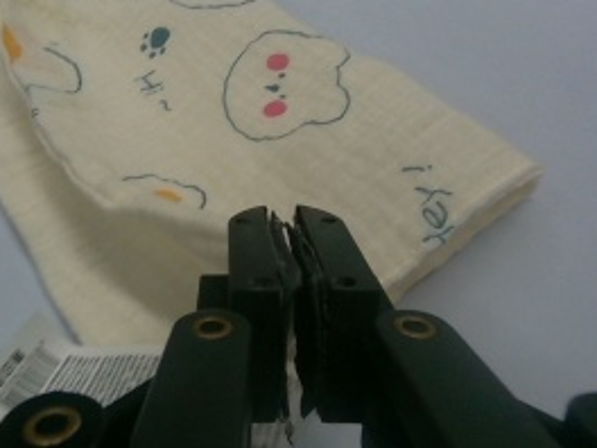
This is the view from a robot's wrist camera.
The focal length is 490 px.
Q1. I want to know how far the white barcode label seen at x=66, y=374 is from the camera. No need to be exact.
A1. 133mm

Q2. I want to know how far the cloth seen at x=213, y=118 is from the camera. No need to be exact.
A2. 192mm

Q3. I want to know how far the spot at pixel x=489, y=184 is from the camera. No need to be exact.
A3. 158mm

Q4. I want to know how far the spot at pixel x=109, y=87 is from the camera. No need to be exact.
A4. 207mm

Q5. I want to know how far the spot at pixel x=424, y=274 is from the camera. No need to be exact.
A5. 151mm

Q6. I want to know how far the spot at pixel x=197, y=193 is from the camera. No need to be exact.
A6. 173mm

